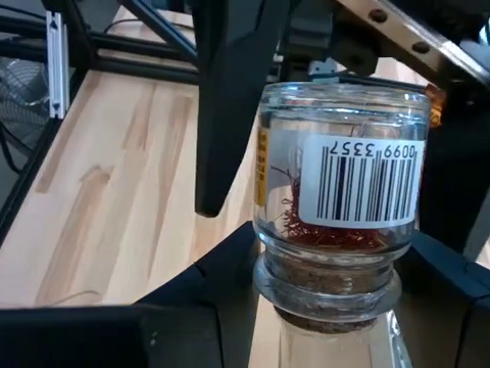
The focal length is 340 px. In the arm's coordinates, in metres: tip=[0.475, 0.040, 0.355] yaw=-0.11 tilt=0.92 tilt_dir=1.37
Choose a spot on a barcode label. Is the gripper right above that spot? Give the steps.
Barcode label: at (363, 184)
Going straight down, the gripper lands at: (327, 239)
Offset right in the image ~ -0.001 m
Offset up in the image ~ -0.005 m (as if seen from straight overhead; perspective puts the point's pixel above the landing spot)
Image right, in the arm's axes = (cos(yaw), sin(yaw)) = (cos(-0.11), sin(-0.11)) = (0.994, -0.110)
Image up, in the arm's axes = (-sin(yaw), cos(yaw)) = (0.110, 0.994)
Move = offset right * image right + offset up * image up = -0.001 * (0.994, -0.110) + (-0.005) * (0.110, 0.994) = (-0.002, -0.005) m
Target = tip + move = (0.475, 0.040) + (-0.002, -0.005) = (0.473, 0.035) m
Length of the move = sqrt((-0.002)**2 + (-0.005)**2) = 0.005 m
Lined up (within 0.02 m)? 0.005 < 0.02, so yes
